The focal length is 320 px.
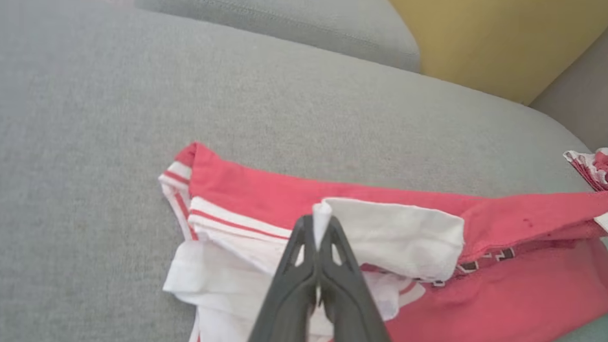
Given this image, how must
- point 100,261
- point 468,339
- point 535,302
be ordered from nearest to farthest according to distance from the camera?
point 100,261 → point 468,339 → point 535,302

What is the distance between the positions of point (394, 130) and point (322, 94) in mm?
87

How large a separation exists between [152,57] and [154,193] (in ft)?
0.506

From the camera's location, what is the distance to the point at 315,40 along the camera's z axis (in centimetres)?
58.8

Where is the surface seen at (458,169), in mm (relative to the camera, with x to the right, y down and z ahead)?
(167, -2, 337)

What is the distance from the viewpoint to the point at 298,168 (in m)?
0.260

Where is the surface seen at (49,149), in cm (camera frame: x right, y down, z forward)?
(-16.2, -1.3, 20.4)

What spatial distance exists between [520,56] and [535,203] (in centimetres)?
52.9

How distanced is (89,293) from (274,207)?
111 mm

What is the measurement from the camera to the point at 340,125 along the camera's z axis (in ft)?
1.039

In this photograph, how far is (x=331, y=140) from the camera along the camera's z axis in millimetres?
297

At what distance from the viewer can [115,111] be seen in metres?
0.240

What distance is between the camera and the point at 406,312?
19.9cm

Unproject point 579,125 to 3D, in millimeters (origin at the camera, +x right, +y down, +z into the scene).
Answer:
(651, -109, 714)

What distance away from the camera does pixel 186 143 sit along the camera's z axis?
0.241 meters

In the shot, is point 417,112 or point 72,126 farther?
point 417,112

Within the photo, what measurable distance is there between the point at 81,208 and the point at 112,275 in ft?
0.153

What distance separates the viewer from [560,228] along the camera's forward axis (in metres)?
0.263

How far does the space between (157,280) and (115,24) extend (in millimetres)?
269

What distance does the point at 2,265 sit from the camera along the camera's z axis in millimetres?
155

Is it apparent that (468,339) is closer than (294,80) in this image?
Yes

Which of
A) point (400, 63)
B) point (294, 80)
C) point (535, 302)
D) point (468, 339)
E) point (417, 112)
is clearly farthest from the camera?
point (400, 63)

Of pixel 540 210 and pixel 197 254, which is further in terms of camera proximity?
pixel 540 210
